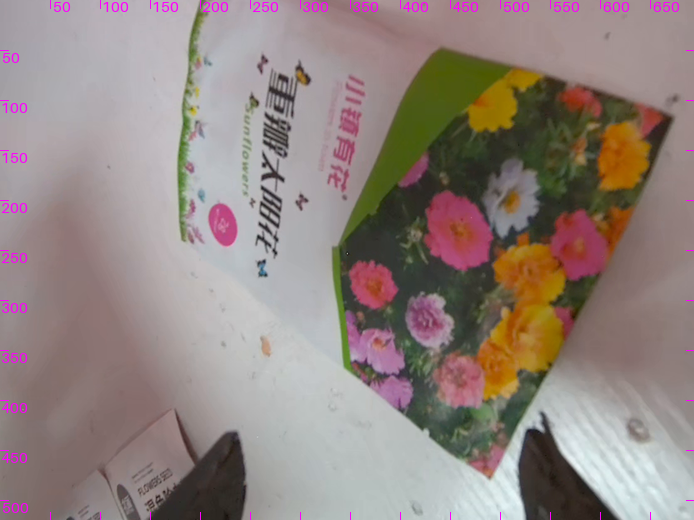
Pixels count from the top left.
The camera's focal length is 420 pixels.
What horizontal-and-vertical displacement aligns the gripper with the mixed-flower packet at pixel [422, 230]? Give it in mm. 10 millimeters right / 30 millimeters up
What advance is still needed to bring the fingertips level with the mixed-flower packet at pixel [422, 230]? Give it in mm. Approximately 45 millimeters
